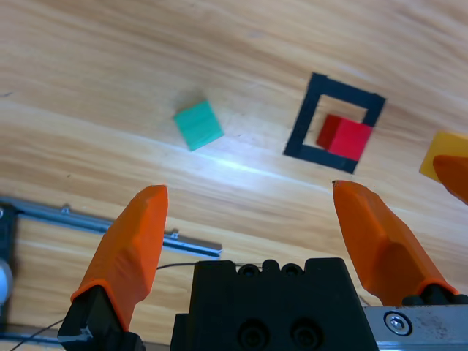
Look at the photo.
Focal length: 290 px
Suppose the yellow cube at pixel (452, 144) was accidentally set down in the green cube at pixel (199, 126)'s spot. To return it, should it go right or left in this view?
right
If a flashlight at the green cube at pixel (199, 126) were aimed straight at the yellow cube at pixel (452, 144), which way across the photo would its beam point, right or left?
right
